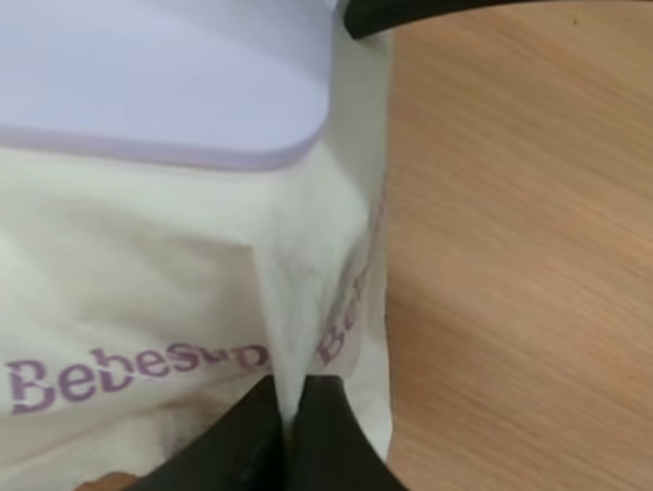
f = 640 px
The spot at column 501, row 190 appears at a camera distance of 232 millimeters.
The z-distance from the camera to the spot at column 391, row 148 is 228 millimeters.
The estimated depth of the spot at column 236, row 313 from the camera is 131 millimeters.
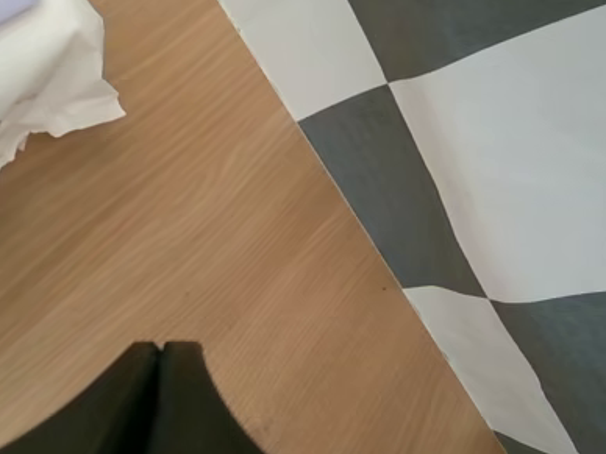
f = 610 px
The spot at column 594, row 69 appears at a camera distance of 280 millimeters.
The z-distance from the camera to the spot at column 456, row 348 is 488 millimeters.
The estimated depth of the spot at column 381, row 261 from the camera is 472 millimeters.
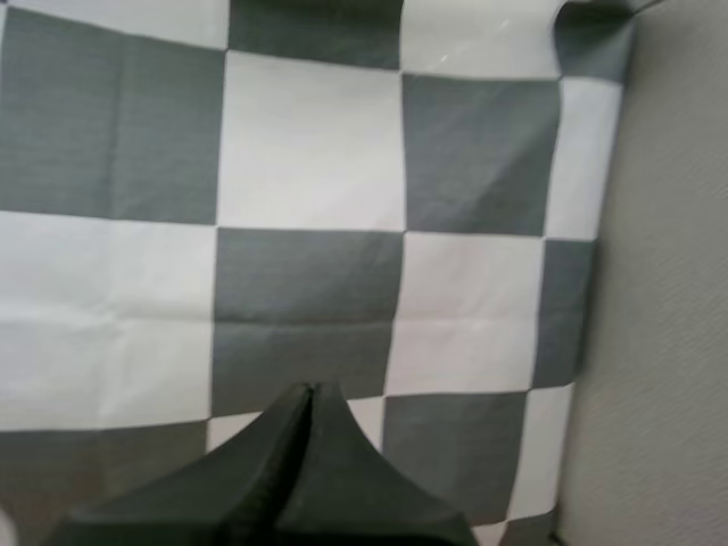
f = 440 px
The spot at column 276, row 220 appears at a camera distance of 352 millimeters.
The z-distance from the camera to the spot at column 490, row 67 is 400 millimeters.
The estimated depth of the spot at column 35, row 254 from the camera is 310 millimeters.
